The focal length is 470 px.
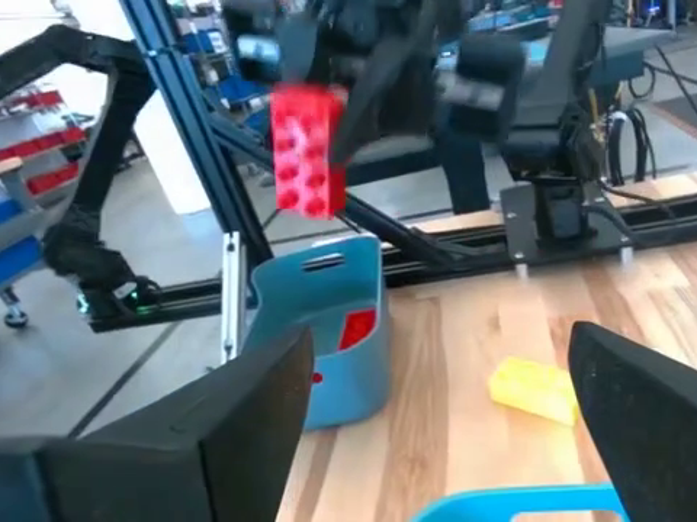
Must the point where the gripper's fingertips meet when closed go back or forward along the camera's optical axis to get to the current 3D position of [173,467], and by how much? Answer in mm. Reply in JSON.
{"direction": "back", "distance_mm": 51}

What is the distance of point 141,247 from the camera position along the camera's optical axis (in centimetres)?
404.7

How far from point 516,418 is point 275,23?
0.310 m

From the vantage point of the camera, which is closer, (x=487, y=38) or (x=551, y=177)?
(x=487, y=38)

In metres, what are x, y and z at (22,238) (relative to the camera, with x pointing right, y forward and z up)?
(-1.810, 2.813, 0.125)

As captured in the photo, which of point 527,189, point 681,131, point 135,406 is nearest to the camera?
point 527,189

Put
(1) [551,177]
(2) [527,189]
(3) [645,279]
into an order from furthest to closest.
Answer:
(2) [527,189] → (1) [551,177] → (3) [645,279]

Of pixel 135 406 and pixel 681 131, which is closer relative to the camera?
pixel 135 406

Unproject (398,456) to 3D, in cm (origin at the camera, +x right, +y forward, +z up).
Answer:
(3.7, 33.9, -14.3)

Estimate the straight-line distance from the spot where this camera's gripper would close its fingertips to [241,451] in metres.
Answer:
0.053

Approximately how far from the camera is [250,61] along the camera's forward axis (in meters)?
0.308

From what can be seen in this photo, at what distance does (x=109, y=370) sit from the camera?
8.154 ft

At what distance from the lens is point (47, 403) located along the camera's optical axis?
237.4cm

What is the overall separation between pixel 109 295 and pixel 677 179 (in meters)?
0.767

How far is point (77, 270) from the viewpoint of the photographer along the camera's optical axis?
647 millimetres

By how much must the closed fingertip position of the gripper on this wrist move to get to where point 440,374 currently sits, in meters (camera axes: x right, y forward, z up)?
(0.058, 0.292, -0.080)

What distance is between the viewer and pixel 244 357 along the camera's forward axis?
87 millimetres

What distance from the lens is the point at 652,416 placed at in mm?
70

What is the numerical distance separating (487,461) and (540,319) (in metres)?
0.163

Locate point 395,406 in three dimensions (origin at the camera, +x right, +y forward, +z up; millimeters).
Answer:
(40, 384, -121)

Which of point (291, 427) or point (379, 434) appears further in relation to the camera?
point (379, 434)

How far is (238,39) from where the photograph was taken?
30.2 cm

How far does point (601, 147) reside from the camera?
457 millimetres

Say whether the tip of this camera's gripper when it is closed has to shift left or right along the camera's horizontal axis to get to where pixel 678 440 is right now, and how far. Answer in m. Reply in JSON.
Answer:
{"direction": "right", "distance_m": 0.027}

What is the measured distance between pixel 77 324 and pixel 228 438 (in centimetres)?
354.6

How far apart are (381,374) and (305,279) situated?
18.9 cm

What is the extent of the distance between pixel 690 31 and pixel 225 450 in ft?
21.133
